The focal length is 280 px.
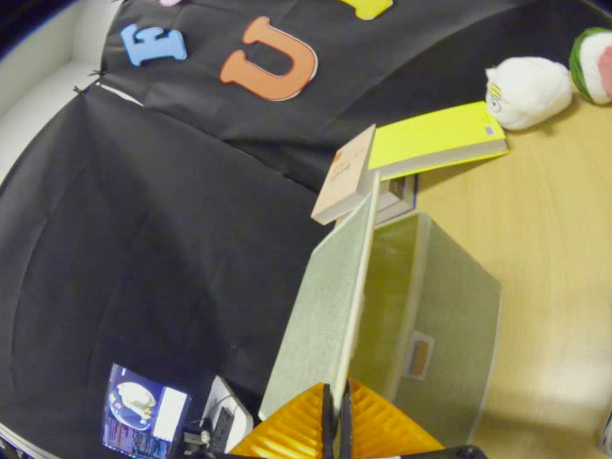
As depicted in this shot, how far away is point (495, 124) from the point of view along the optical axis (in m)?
0.379

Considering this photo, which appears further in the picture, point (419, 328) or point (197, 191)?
point (197, 191)

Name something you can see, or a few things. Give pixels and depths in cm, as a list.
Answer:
- yellow book (437, 137): 44.0 cm
- pale green fabric storage box (437, 328): 18.8 cm
- light wooden desk (554, 232): 24.1 cm
- white plush toy (528, 91): 26.9 cm

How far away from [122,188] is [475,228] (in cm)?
111.1

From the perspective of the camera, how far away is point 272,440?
0.237 feet

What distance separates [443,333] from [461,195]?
33.7cm

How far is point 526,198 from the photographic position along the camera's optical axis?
30.8 cm

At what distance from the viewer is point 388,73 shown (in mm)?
582

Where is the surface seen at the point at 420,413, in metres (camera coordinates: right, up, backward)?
(0.083, -0.156, -0.152)

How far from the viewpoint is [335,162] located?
69.7cm

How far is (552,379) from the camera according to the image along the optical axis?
146 mm

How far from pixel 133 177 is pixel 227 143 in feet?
1.310

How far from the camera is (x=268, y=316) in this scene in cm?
99.3

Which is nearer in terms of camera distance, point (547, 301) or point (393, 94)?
point (547, 301)

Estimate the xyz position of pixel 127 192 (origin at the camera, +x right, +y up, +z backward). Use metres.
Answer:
(-0.681, 0.188, -0.901)

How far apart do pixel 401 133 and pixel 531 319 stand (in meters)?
0.449

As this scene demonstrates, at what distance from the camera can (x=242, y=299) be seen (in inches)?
38.70
